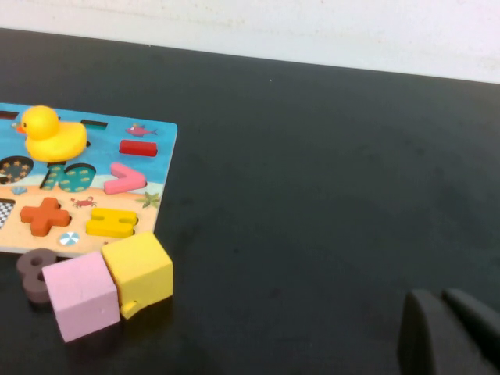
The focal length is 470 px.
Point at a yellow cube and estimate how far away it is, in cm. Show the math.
Location: (137, 261)
Opposite edges: (130, 237), (151, 303)
Apparent size = √((151 - 130)² + (303 - 237)²) = 69 px
True size ≈ 4.5 cm
Distance = focal length × true size / apparent size = 470 × 4.5 / 69 = 30.7 cm
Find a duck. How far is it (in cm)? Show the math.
Location: (55, 141)
Opposite edges: (39, 161), (59, 120)
Apparent size = √((59 - 39)² + (161 - 120)²) = 46 px
True size ≈ 3.6 cm
Distance = focal length × true size / apparent size = 470 × 3.6 / 46 = 36.8 cm
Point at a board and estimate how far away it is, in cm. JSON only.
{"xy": [73, 181], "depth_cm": 37.5}
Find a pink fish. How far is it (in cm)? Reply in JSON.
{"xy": [137, 130], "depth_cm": 43.7}
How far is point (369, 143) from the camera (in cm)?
47.4
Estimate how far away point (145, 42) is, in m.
0.590
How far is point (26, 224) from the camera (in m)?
0.335
